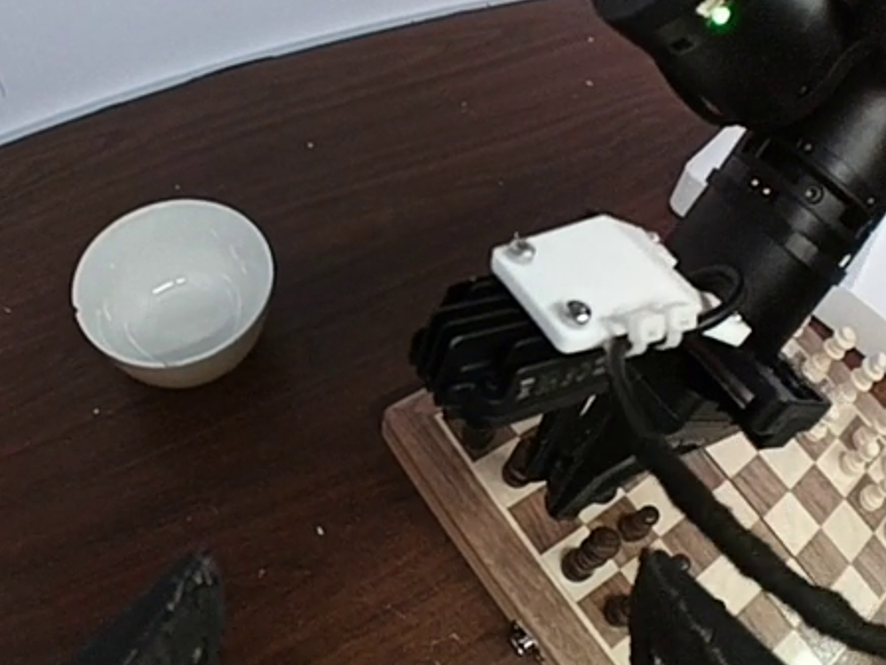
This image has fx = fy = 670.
how much further does the gripper need to advance to be level with the board at pixel 792,495
I need it in inches. 7 inches.
sideways offset the white bowl at pixel 173,284 vs gripper
I need it in inches. Left: 6 inches.
lateral offset of the board at pixel 792,495 from the gripper fingers? I need it in inches. Right: 8 inches.
Distance from the jaw tips to the dark pawn at pixel 582,561 along the approach axis? I need it in inches. 6 inches.
